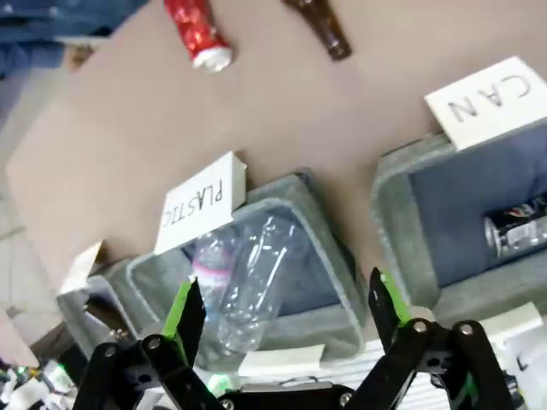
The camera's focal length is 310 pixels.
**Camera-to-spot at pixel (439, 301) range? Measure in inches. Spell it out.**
twelve inches

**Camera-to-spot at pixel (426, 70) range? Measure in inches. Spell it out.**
nine inches

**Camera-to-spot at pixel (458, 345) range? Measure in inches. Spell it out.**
three inches

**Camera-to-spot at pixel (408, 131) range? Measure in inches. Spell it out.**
ten inches

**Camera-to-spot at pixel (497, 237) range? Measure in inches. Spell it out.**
ten inches

